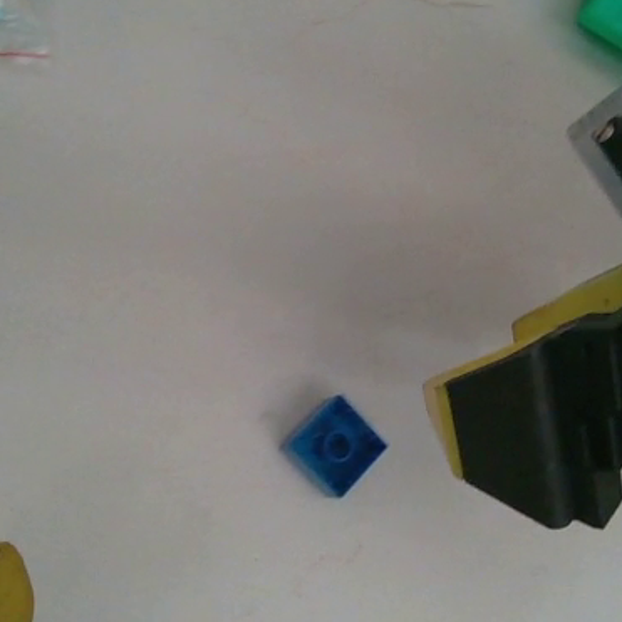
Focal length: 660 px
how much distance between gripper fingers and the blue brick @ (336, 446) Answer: Estimated at 190 mm.
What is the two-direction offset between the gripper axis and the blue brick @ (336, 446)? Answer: Move 7 mm left and 96 mm down.
